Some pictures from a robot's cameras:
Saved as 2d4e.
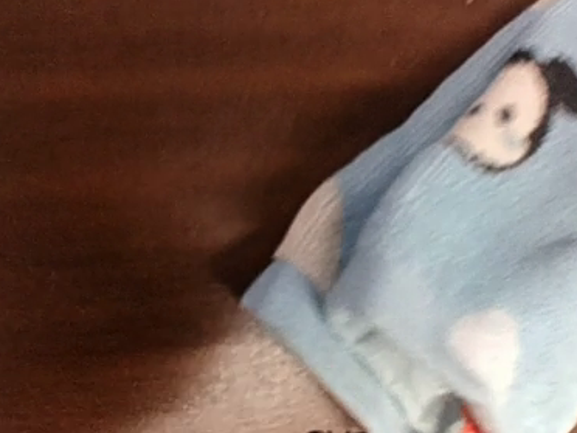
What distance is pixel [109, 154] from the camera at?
It's roughly 112 millimeters from the lens.
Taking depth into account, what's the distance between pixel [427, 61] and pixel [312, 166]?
Straight line: 45 millimeters.
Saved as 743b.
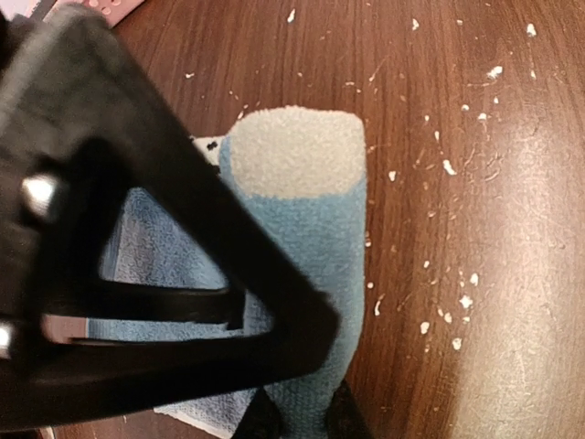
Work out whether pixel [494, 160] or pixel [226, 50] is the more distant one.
Pixel [226, 50] is the farther one.
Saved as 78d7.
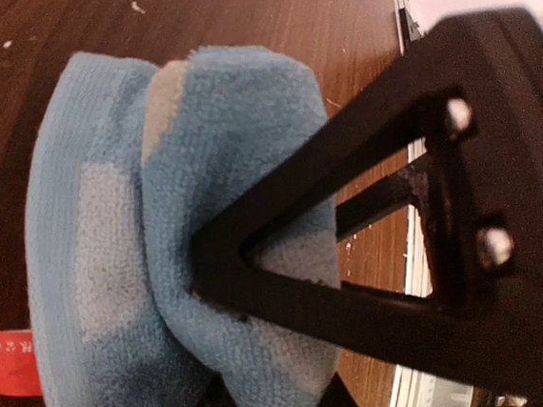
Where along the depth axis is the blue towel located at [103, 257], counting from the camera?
Roughly 70 millimeters.
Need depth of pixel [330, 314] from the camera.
That's 54 millimeters.
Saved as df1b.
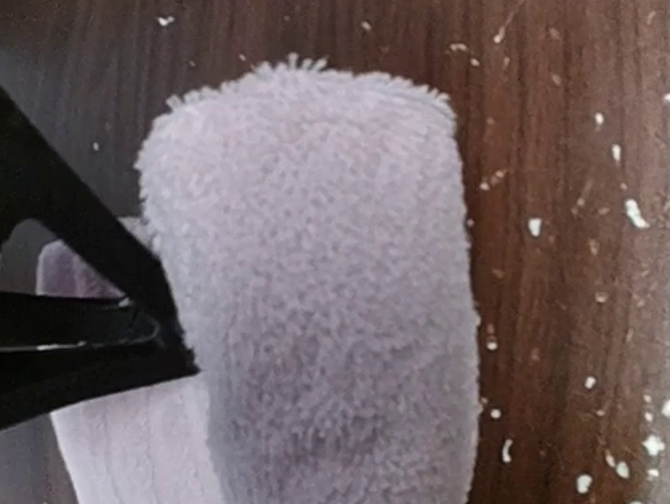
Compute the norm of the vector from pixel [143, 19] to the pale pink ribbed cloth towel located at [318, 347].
Looks like 133 millimeters.
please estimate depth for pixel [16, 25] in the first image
It's roughly 100 millimeters from the lens.
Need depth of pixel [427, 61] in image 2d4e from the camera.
Close to 136 millimeters.
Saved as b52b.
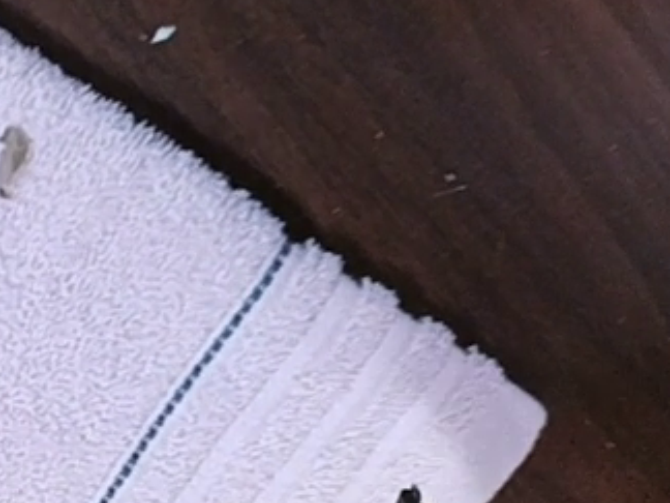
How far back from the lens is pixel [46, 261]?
Somewhere near 149 millimeters.
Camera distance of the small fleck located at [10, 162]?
147 millimeters from the camera.
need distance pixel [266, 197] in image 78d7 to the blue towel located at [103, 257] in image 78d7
43 millimeters or so.
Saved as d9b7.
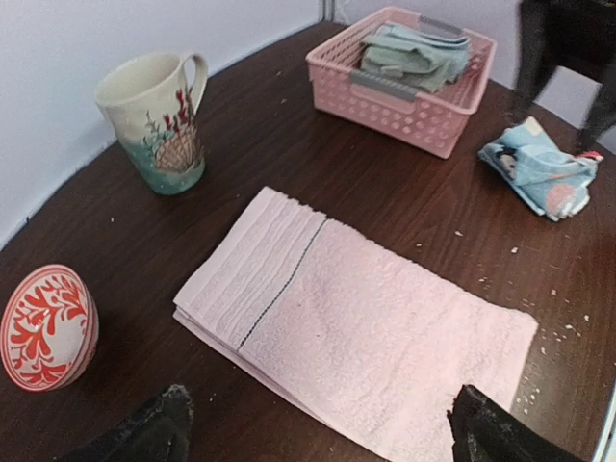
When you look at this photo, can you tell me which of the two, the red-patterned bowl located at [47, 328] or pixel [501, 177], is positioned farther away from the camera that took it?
It would be pixel [501, 177].
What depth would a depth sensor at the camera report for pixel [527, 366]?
Maybe 240 millimeters.
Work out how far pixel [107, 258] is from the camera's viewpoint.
Approximately 299 millimeters.
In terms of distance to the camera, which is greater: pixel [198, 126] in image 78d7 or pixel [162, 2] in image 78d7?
Pixel [162, 2] in image 78d7 is further away.
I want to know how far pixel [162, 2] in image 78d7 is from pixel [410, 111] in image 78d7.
Estimated: 103 millimeters.
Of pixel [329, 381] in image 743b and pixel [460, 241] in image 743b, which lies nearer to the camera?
The nearer one is pixel [329, 381] in image 743b.
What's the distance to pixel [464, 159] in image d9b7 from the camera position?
The depth is 376 millimeters.
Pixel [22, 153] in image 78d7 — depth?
It's about 66 millimeters away.
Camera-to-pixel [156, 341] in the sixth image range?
Roughly 255 millimeters from the viewpoint.
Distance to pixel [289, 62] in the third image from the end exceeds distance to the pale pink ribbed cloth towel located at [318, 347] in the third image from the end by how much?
Depth difference is 37 millimeters.
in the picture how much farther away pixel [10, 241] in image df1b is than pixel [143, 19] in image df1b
Pixel [10, 241] in image df1b is 36 millimeters farther back.
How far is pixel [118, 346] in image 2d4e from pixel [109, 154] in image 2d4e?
~45 millimeters
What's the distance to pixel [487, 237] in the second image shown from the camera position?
The camera is 92 millimeters from pixel [487, 237] in the second image shown.
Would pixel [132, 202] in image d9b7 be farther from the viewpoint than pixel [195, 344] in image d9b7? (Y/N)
Y
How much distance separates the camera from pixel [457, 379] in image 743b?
I'd say 90 millimeters.
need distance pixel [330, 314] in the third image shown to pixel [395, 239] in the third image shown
It comes to 195 millimeters.
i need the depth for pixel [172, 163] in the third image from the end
Close to 106 millimeters.
